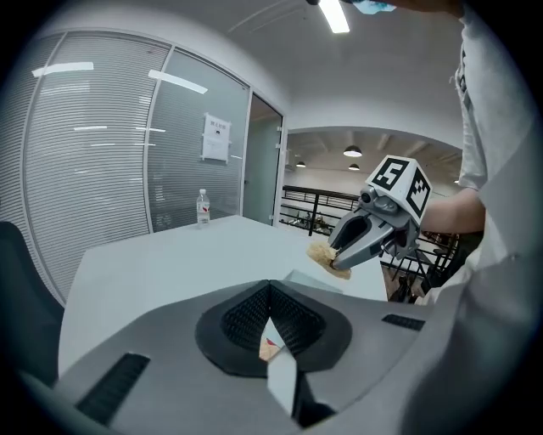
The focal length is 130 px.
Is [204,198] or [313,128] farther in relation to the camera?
[313,128]

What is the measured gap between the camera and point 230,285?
31.9 cm

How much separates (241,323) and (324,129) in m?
2.45

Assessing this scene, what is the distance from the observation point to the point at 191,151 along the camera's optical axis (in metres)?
0.97

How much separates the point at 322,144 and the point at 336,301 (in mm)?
3617

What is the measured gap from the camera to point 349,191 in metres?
2.71

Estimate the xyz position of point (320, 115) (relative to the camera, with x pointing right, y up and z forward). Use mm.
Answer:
(852, 1704, 1670)

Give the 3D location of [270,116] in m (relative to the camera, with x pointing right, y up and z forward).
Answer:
(0.033, 1.793, 1.893)

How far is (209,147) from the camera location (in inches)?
43.14

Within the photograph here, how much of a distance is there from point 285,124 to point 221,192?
1.77m

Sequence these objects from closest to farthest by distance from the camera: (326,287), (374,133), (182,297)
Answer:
(182,297), (326,287), (374,133)

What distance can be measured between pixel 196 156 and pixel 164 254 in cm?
99.2

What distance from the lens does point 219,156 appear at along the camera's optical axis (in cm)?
121.3

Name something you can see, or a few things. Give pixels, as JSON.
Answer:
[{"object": "tan handle", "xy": [269, 347]}]

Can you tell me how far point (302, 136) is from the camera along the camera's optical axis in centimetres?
274.2

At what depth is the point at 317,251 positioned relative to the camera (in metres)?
0.17

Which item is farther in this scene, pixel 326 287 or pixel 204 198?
pixel 204 198

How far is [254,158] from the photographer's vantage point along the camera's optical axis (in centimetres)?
214.0
